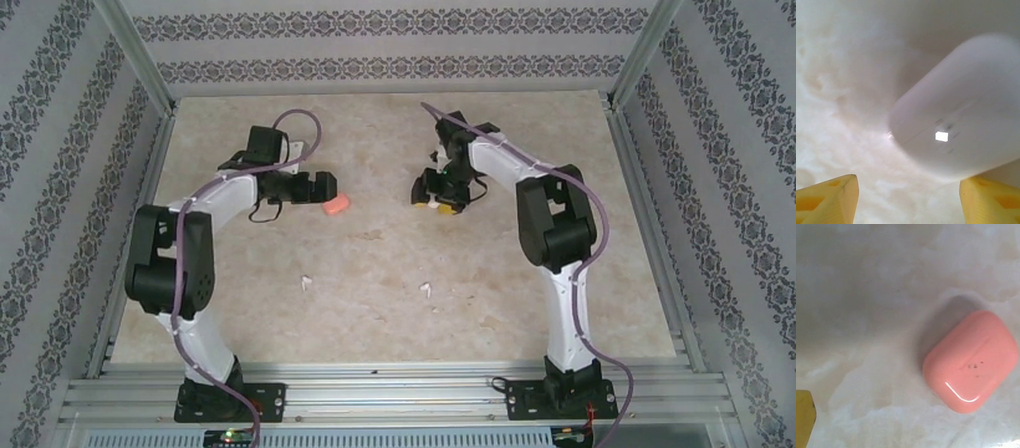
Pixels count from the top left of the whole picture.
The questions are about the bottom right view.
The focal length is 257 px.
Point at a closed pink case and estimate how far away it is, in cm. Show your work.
Position in the image: (971, 361)
Opposite edges: (938, 396), (1006, 327)
Size in pixels = sqrt((1006 - 938)^2 + (396 - 327)^2) = 97 px
Physical size: about 5.8 cm
Depth = focal length * physical size / size in pixels = 257 * 5.8 / 97 = 15.4 cm
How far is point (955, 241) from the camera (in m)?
0.169
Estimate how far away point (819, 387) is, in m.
0.136
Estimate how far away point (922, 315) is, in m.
0.158
